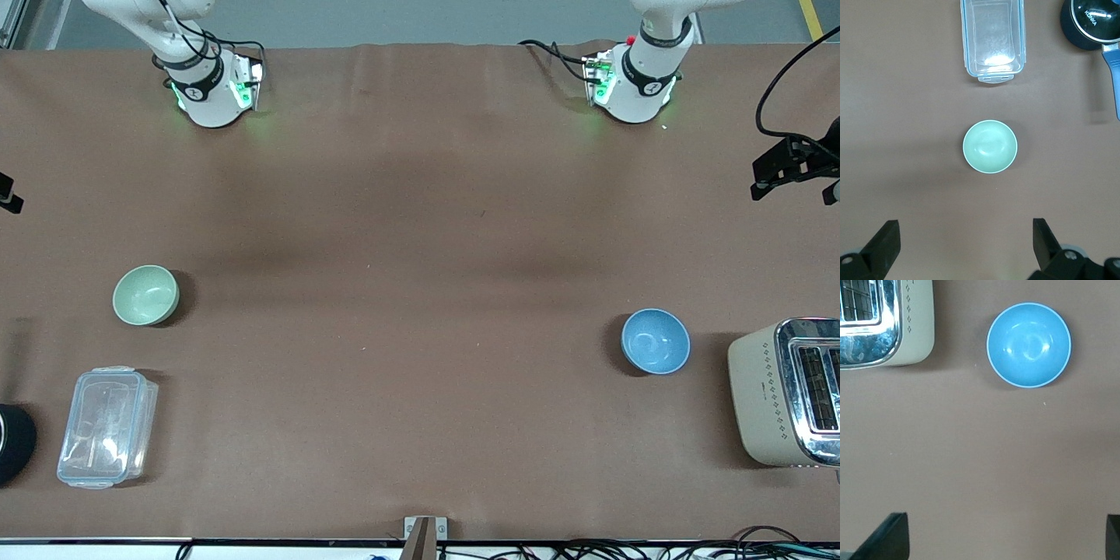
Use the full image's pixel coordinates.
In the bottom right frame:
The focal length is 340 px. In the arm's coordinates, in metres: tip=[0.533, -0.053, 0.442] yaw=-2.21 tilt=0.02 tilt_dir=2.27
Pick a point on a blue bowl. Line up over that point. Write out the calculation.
Blue bowl: pixel (1030, 343)
Where the gripper would land: (1024, 415)
Gap right in the image ≈ 0.014 m
Gap up in the image ≈ 0.126 m
Image right, in the arm's axes = (cos(yaw), sin(yaw)) = (cos(-2.21), sin(-2.21)) = (-0.597, -0.803)
Image up, in the arm's axes = (-sin(yaw), cos(yaw)) = (0.803, -0.597)
Move = gap right × image right + gap up × image up = 0.014 × (-0.597, -0.803) + 0.126 × (0.803, -0.597) = (0.093, -0.086) m
New position = tip + move = (0.533, -0.053) + (0.093, -0.086) = (0.626, -0.139) m
Length of the move = √(0.093² + (-0.086)²) = 0.127 m
Lined up already (within 0.02 m)? 0.127 ≥ 0.02, so no
